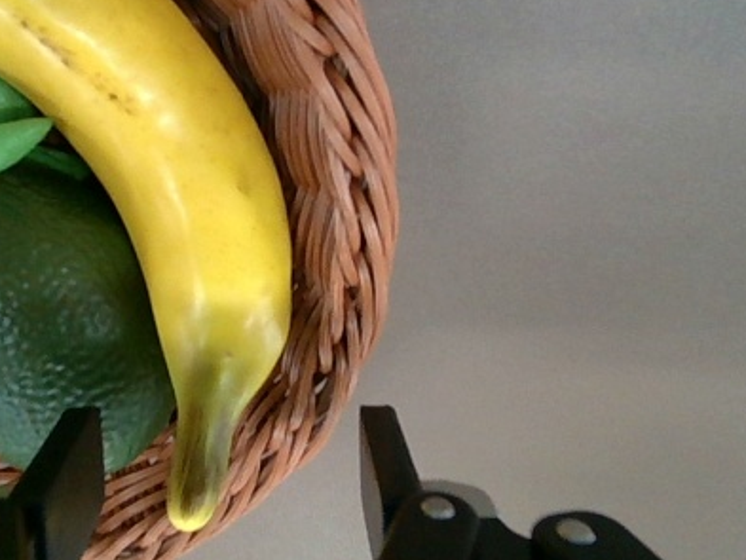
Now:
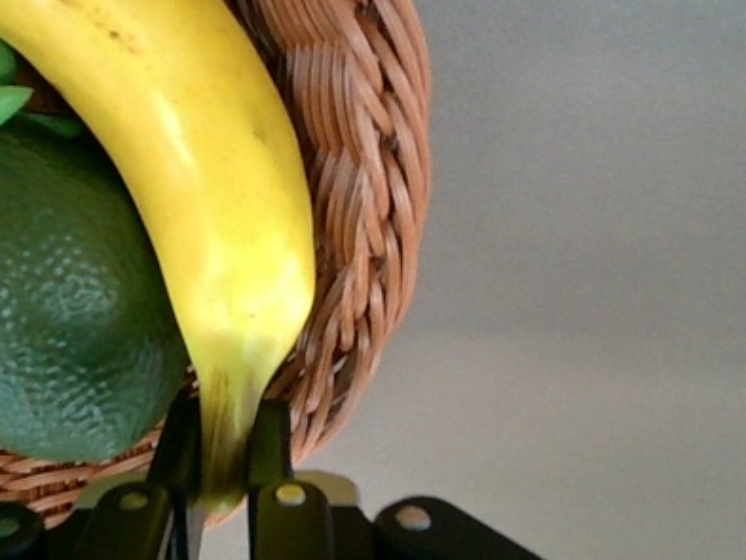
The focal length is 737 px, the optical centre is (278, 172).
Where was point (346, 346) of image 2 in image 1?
[325, 368]
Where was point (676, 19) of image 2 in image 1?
[638, 56]
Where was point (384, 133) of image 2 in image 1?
[354, 175]
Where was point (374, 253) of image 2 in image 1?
[349, 283]
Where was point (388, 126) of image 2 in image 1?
[357, 168]
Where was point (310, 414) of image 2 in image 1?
[294, 432]
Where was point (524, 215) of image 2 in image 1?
[501, 240]
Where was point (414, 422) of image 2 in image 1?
hidden
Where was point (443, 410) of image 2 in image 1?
[428, 426]
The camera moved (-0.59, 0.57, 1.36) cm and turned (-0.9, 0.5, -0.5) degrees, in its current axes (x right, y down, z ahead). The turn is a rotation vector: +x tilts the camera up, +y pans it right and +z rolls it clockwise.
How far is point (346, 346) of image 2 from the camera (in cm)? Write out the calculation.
Same point in image 1: (325, 368)
Lens distortion: small
With the camera's turn undone = (325, 368) rotated by (0.9, -0.5, 0.5) degrees = (317, 356)
Parallax in x = 317 - 346 = -29 px
Pixels from centre = 317 - 278 = 39 px
Depth = (focal length * move right - pixels from centre * move ahead) / parallax = (737 * (-0.59) - 39 * 1.36) / (-29) = (-434.83 - 53.04) / (-29) = -487.87 / (-29) = 16.8 cm
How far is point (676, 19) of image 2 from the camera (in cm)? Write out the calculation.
Same point in image 1: (638, 56)
Lens distortion: small
With the camera's turn undone = (638, 56) rotated by (0.9, -0.5, 0.5) degrees = (632, 48)
Parallax in x = 632 - 676 = -44 px
Pixels from centre = 632 - 278 = 354 px
Depth = (focal length * move right - pixels from centre * move ahead) / parallax = (737 * (-0.59) - 354 * 1.36) / (-44) = (-434.83 - 481.44) / (-44) = -916.27 / (-44) = 20.8 cm
